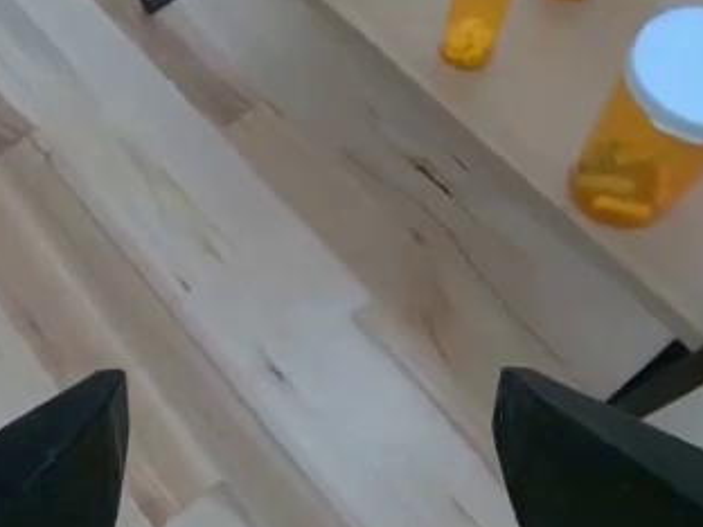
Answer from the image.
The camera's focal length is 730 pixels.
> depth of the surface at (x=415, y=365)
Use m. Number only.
0.41
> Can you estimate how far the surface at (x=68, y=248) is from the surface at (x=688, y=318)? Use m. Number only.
0.33
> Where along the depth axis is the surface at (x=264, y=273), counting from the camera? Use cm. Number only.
43
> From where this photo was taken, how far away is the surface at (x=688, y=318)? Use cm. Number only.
28
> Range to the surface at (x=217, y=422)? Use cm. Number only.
39
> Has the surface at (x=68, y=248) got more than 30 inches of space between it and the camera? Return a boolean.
False
